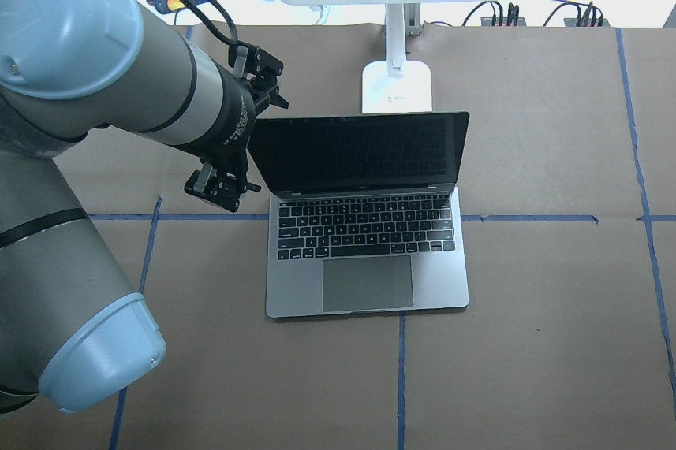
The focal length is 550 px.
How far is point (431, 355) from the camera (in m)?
0.819
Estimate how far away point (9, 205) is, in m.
0.310
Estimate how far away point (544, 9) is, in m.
1.194
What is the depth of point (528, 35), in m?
1.032
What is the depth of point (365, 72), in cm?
98.4
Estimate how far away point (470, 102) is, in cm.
98.3
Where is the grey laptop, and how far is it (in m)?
(361, 212), 0.893 m
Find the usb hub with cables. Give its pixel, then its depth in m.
(512, 18), 1.128 m
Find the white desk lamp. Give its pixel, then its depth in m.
(397, 83), 0.968 m
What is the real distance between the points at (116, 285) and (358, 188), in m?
0.588
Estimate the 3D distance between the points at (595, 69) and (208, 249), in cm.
75.1
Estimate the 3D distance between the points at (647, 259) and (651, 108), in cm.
29.7
